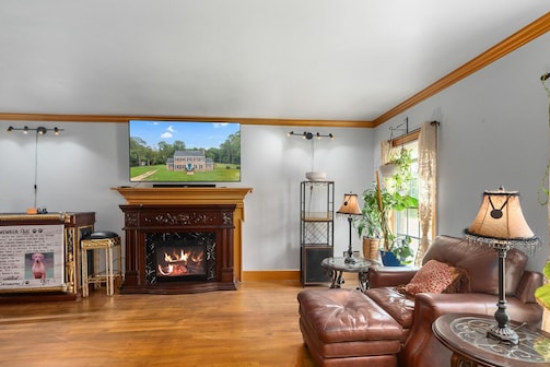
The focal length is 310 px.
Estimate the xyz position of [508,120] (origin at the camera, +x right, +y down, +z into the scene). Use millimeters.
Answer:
(1955, -520, 2655)

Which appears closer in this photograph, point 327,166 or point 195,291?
point 195,291

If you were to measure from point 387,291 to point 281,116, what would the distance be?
3119mm

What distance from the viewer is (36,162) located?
15.8ft

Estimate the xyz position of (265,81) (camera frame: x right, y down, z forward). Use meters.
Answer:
(-0.11, -1.11, 3.50)

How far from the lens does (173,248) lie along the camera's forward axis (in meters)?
4.75

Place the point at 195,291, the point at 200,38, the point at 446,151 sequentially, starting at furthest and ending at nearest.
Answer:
1. the point at 195,291
2. the point at 446,151
3. the point at 200,38

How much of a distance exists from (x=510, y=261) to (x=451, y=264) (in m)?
0.48

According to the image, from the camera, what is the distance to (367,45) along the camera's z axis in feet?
8.79

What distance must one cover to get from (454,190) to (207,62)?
2816 millimetres

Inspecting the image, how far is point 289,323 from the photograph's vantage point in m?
3.32

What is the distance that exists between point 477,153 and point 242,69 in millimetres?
2400

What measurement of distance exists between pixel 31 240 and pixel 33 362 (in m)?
2.09

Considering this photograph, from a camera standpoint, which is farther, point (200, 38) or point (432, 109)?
point (432, 109)

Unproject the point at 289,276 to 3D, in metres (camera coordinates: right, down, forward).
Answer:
(0.24, 1.56, 5.15)

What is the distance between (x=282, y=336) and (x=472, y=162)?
2.51 m

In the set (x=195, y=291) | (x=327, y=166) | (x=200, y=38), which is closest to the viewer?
(x=200, y=38)

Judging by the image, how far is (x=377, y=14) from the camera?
2222 mm

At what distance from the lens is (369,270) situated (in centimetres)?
322

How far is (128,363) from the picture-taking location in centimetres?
252

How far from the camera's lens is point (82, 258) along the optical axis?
432cm

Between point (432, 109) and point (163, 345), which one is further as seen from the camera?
point (432, 109)

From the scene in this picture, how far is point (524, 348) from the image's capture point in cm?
151
